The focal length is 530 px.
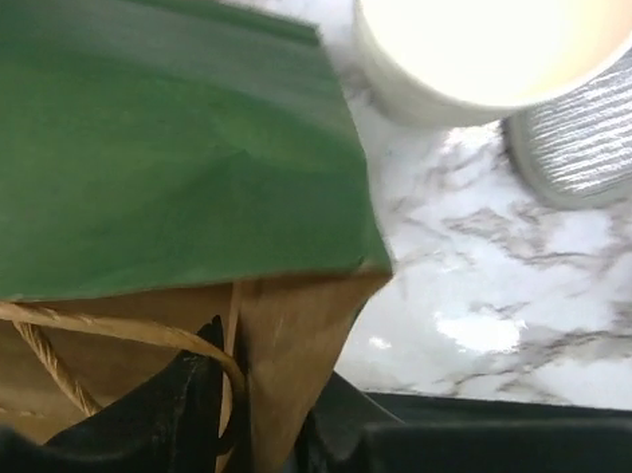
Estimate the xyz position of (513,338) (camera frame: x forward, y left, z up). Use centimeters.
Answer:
(34.4, -12.6, -6.6)

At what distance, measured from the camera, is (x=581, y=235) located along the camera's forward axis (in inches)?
13.31

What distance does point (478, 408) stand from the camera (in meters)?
0.348

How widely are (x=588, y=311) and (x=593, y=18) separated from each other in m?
0.228

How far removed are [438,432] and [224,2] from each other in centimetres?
31.8

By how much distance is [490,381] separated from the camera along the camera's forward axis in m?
0.346

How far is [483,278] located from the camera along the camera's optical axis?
34.2 centimetres

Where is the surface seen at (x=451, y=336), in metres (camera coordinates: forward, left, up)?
(0.345, -0.087, -0.066)

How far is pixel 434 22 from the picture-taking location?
16.5 cm

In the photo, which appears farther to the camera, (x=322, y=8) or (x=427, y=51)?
(x=322, y=8)

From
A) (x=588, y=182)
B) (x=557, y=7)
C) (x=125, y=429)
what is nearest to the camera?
(x=125, y=429)

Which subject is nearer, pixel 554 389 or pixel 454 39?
pixel 454 39

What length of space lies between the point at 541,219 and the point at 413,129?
0.318 ft

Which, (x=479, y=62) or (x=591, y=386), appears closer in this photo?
(x=479, y=62)

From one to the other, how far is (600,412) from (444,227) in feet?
0.516

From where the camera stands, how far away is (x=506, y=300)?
343 millimetres

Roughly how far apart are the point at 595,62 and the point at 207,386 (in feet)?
0.474

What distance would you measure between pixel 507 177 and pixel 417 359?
5.06 inches

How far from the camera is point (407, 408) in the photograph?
350 millimetres

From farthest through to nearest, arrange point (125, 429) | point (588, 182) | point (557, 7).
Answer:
point (588, 182), point (557, 7), point (125, 429)

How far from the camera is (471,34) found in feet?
0.540

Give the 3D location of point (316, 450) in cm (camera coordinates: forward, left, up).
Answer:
(6.4, 0.0, -2.7)

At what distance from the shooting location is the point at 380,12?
16.4cm
